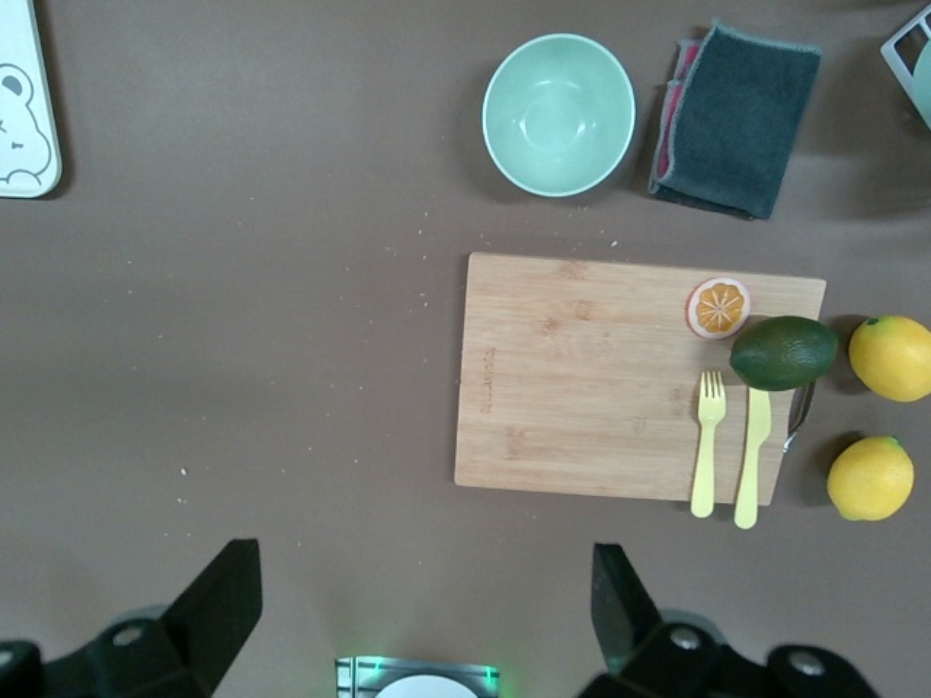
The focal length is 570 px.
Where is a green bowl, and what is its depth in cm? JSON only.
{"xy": [557, 109], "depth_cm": 47.5}
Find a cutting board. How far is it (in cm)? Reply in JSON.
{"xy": [584, 356], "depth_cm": 53.6}
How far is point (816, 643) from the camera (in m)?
0.643
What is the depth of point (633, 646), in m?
0.113
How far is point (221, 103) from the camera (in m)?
0.493
